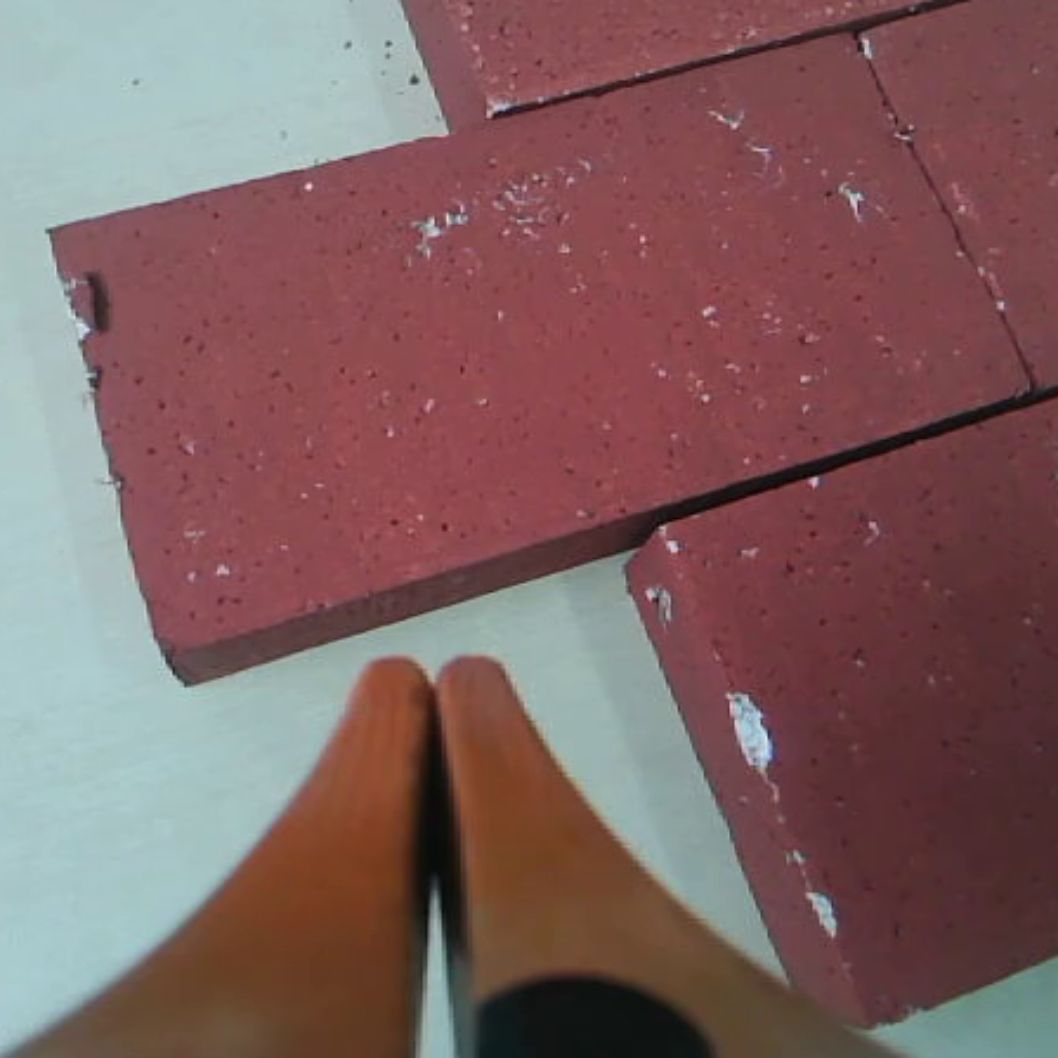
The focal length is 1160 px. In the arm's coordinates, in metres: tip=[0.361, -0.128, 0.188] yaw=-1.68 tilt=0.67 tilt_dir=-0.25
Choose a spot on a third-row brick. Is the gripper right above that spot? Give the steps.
Third-row brick: at (955, 683)
Going straight down, the gripper lands at: (350, 778)
Error right in the picture ≈ 0.142 m
Error up in the picture ≈ 0.023 m
Picture right, in the arm's axes = (cos(yaw), sin(yaw)) = (cos(-1.68), sin(-1.68)) = (-0.109, -0.994)
Picture up, in the arm's axes = (-sin(yaw), cos(yaw)) = (0.994, -0.109)
Move = error right · picture right + error up · picture up = 0.142 · (-0.109, -0.994) + 0.023 · (0.994, -0.109) = (0.007, -0.144) m
Target = tip + move = (0.361, -0.128) + (0.007, -0.144) = (0.368, -0.272) m
Distance to move = √(0.007² + (-0.144)²) = 0.144 m
Lined up (within 0.02 m)? 0.144 ≥ 0.02, so no
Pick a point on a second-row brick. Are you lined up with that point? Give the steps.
Second-row brick: at (518, 353)
Going straight down, the gripper lands at: (350, 778)
Error right in the picture ≈ 0.042 m
Error up in the picture ≈ 0.106 m
Picture right, in the arm's axes = (cos(yaw), sin(yaw)) = (cos(-1.68), sin(-1.68)) = (-0.109, -0.994)
Picture up, in the arm's axes = (-sin(yaw), cos(yaw)) = (0.994, -0.109)
Move = error right · picture right + error up · picture up = 0.042 · (-0.109, -0.994) + 0.106 · (0.994, -0.109) = (0.101, -0.053) m
Target = tip + move = (0.361, -0.128) + (0.101, -0.053) = (0.462, -0.181) m
Distance to move = √(0.101² + (-0.053)²) = 0.114 m
Lined up (within 0.02 m)? 0.114 ≥ 0.02, so no
